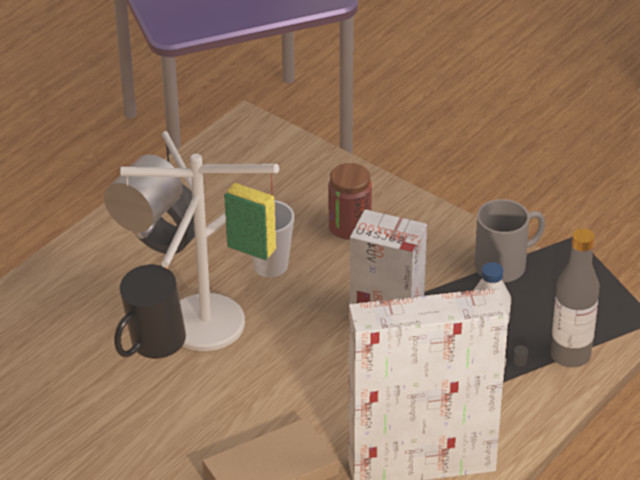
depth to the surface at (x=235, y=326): 298 cm.
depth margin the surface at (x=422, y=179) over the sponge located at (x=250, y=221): 160 cm.
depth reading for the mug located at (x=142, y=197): 280 cm.
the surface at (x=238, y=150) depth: 331 cm.
